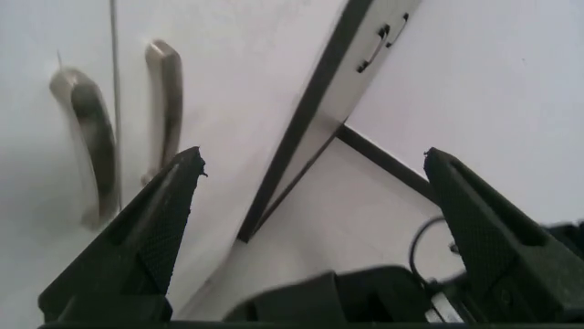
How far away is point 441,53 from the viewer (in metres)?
0.894

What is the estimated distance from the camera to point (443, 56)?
0.896 metres

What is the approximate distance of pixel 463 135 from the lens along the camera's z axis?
100.3 centimetres
